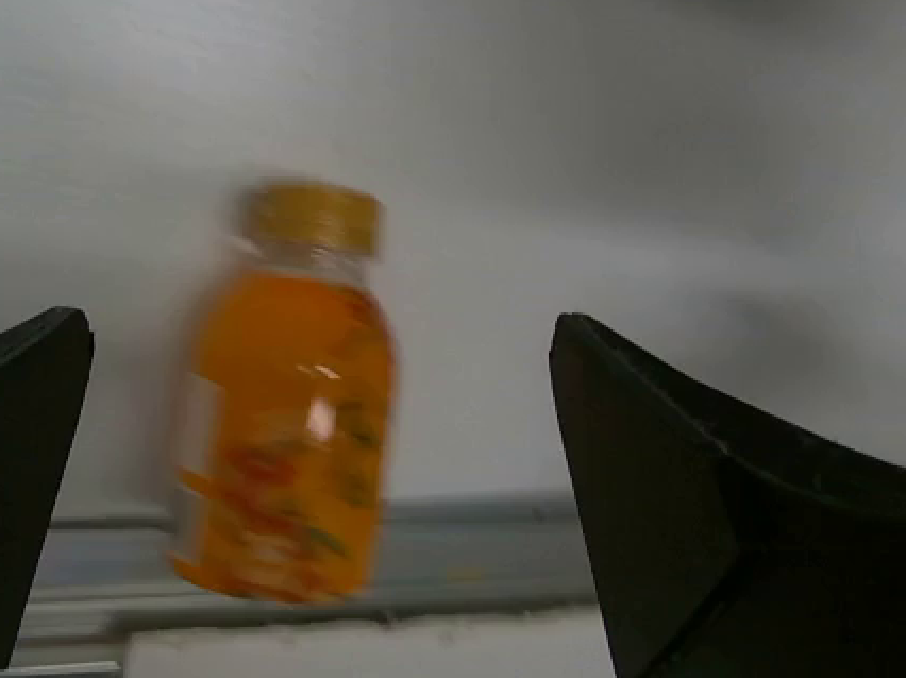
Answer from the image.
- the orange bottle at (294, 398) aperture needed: 63 mm
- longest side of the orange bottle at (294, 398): 122 mm
